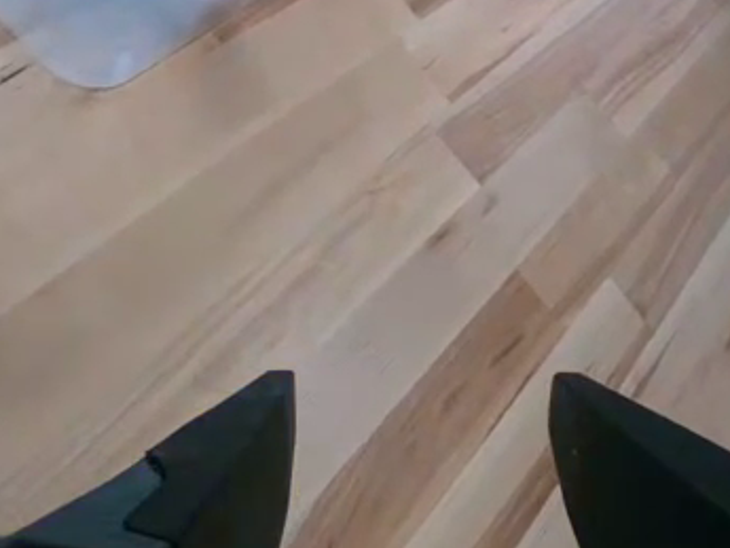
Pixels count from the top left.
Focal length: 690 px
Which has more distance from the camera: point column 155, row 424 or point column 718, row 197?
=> Looks like point column 718, row 197.
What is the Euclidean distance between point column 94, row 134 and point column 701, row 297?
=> Roughly 35.0 cm in a straight line.
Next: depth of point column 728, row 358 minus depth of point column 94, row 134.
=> by 12.7 cm
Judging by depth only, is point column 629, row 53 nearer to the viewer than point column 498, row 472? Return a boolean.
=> false
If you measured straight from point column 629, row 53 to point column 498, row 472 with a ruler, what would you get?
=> Straight line: 29.4 cm.
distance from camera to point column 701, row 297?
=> It's about 41.4 cm away.
